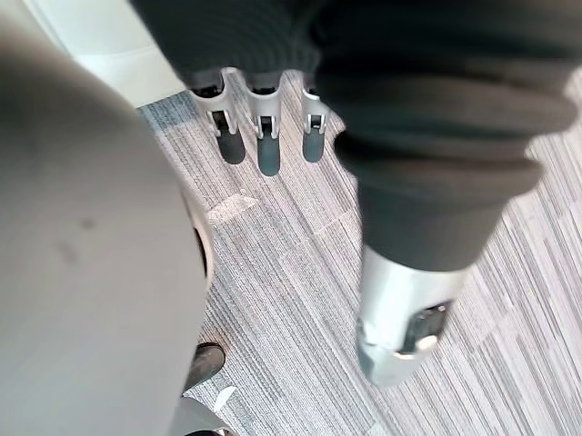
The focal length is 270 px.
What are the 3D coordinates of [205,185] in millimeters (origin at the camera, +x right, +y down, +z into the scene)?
(-192, -82, 571)

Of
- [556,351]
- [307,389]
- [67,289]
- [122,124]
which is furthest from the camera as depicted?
[556,351]

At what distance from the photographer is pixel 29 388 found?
6.9cm

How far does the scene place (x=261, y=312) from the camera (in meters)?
0.60

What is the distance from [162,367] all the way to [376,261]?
0.10m

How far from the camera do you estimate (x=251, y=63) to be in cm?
6.7

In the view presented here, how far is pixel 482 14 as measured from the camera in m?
0.04

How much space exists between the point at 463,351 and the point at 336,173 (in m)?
0.62

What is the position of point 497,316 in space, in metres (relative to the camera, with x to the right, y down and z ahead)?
(0.608, 0.278, 0.830)

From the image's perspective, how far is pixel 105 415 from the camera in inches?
3.46

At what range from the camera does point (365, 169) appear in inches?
2.33

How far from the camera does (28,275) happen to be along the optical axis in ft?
0.23

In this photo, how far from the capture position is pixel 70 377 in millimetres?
78

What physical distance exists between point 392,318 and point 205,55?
0.09 metres

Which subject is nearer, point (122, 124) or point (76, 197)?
point (76, 197)

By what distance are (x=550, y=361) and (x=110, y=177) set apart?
1.31 m

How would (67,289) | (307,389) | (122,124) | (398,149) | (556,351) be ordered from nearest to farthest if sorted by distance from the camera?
(398,149), (67,289), (122,124), (307,389), (556,351)

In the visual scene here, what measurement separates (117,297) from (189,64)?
0.245 ft

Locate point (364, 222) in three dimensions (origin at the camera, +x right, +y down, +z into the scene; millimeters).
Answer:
(18, -1, 73)

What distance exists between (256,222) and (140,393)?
51.1 cm

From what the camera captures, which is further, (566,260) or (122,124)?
(566,260)

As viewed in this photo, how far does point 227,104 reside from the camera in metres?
0.15

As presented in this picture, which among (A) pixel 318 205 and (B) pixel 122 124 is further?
(A) pixel 318 205
